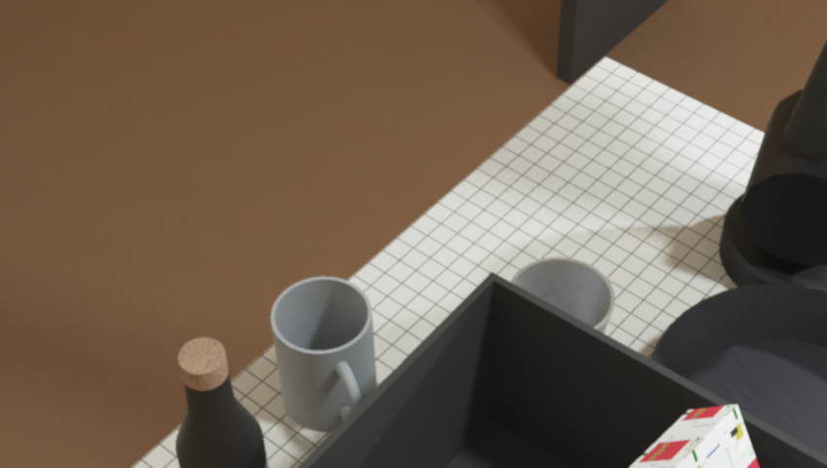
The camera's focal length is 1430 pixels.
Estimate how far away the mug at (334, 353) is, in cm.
110.9
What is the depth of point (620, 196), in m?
1.327
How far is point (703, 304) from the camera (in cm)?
117.6
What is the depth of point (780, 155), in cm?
115.3
